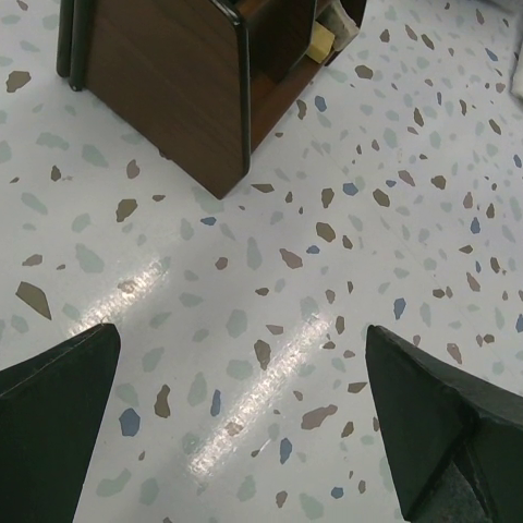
The arm's lateral step to align the jaws with the boxy dark brown wooden organiser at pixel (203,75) is two centimetres left.
Ignoring sideways offset, the boxy dark brown wooden organiser is ahead of the fingertips along the gripper's pointing direction by fourteen centimetres.
